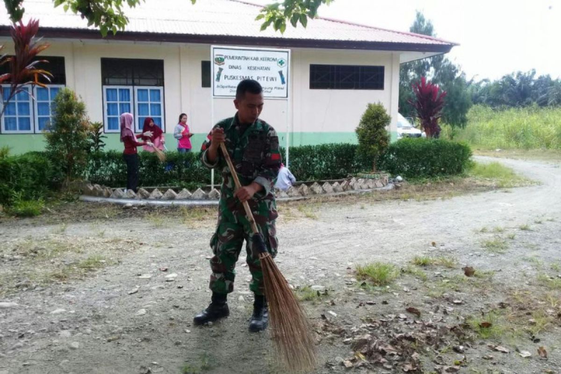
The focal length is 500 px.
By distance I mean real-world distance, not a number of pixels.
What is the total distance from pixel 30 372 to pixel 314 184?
7.47m

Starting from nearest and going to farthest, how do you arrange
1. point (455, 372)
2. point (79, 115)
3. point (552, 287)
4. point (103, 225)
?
1. point (455, 372)
2. point (552, 287)
3. point (103, 225)
4. point (79, 115)

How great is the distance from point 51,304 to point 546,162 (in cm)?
1744

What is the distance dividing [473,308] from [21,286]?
161 inches

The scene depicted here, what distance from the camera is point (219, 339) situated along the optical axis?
3.63 m

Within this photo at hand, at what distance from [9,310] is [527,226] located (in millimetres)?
6636

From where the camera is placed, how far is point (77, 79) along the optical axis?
469 inches

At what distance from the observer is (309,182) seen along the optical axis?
11109 mm

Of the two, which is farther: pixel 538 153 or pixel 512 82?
pixel 512 82

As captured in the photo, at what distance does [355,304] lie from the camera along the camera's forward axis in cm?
430

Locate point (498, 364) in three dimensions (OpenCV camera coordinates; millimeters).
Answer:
(1443, 1179, 3322)

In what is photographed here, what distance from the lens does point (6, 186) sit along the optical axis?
8.46 m

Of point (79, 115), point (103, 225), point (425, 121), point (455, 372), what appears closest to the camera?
point (455, 372)

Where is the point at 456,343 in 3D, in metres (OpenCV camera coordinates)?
(1.26, 1.12, 3.61)

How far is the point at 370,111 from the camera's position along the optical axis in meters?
11.1

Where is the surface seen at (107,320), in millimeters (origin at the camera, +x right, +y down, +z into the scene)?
(-1358, 1049, 3939)

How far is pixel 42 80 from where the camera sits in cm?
1178

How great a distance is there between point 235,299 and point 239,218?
3.50ft

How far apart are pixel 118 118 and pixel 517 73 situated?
37.9m

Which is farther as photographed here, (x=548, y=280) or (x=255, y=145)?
(x=548, y=280)

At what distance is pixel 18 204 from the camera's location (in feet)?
27.3

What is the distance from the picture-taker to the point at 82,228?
726 cm

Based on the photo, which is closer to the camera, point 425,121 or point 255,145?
point 255,145
